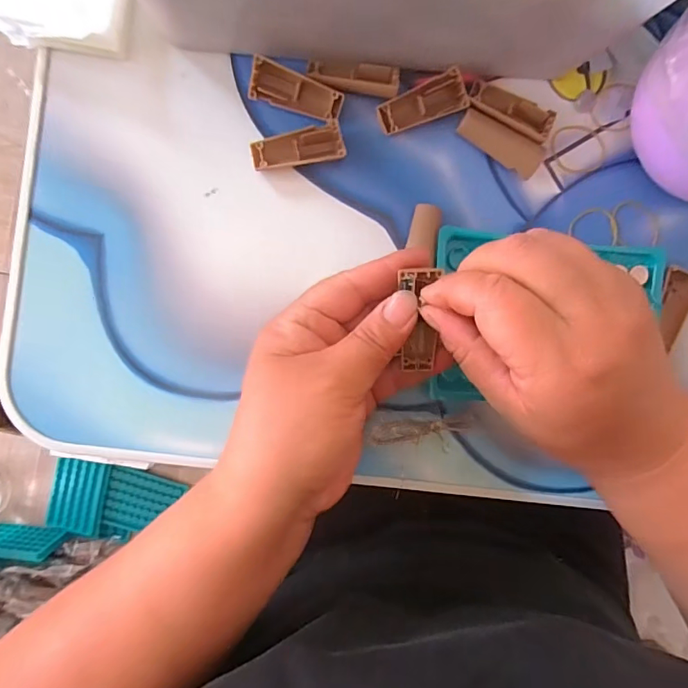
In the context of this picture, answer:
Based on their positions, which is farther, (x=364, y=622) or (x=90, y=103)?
(x=364, y=622)

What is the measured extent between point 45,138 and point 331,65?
15.7 cm

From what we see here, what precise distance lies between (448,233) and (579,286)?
98 millimetres

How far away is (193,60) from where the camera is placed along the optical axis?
0.843 ft

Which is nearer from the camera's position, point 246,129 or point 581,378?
point 581,378

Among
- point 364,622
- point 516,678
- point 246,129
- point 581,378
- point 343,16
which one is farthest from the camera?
point 364,622

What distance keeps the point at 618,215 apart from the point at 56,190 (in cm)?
31.5

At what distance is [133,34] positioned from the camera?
25.4 cm

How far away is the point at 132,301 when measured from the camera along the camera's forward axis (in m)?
0.256

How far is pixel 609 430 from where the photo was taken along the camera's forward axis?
0.581ft

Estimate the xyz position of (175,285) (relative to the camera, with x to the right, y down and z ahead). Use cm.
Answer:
(-9.2, -3.2, 25.8)

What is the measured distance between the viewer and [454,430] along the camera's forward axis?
10.71 inches

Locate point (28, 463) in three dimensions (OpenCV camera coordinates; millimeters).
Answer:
(-501, 189, 748)

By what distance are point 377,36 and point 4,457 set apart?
80.2cm

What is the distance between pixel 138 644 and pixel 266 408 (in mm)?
108

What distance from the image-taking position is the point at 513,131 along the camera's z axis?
0.263 m

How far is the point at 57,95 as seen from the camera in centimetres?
24.8

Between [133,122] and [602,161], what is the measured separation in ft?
0.875

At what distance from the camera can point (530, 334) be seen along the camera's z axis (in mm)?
170

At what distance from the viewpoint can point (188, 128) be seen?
0.257 meters

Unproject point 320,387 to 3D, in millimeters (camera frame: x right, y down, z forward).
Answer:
(-10, 18, 195)

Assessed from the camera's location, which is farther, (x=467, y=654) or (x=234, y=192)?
(x=234, y=192)

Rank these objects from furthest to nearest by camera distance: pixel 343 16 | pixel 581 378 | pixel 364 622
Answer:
pixel 364 622 > pixel 343 16 > pixel 581 378
